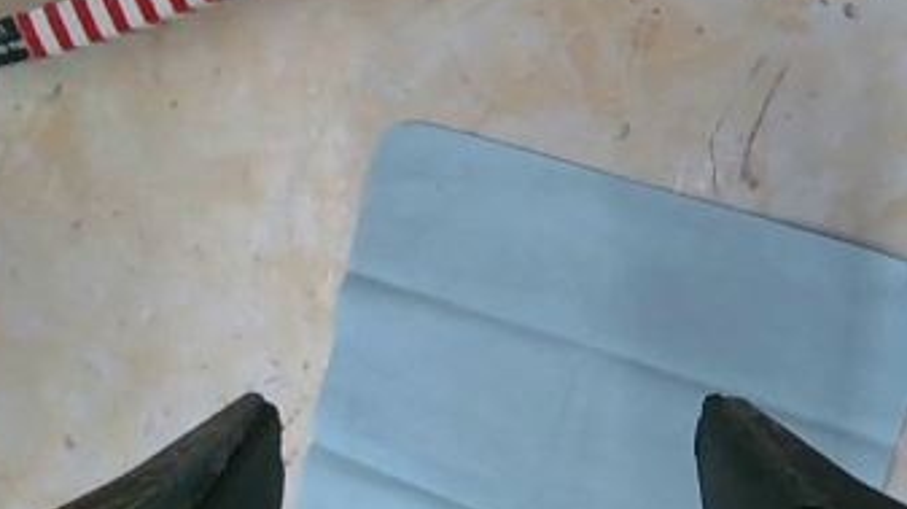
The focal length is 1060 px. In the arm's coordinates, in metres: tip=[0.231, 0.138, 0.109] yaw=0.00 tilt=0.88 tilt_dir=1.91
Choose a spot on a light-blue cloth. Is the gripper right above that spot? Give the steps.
Light-blue cloth: at (542, 313)
Where the gripper would land: (659, 335)
Offset right in the picture ~ -0.028 m
Offset up in the picture ~ 0.003 m
Picture right, in the arm's axes = (cos(yaw), sin(yaw)) = (cos(0.00), sin(0.00)) = (1.000, 0.000)
Picture up, in the arm's axes = (-sin(yaw), cos(yaw)) = (0.000, 1.000)
Move = offset right * picture right + offset up * picture up = -0.028 * (1.000, 0.000) + 0.003 * (0.000, 1.000) = (-0.028, 0.003) m
New position = tip + move = (0.231, 0.138) + (-0.028, 0.003) = (0.203, 0.141) m
Distance to move = sqrt((-0.028)**2 + 0.003**2) = 0.028 m
Lined up (within 0.02 m)? 0.028 >= 0.02, so no
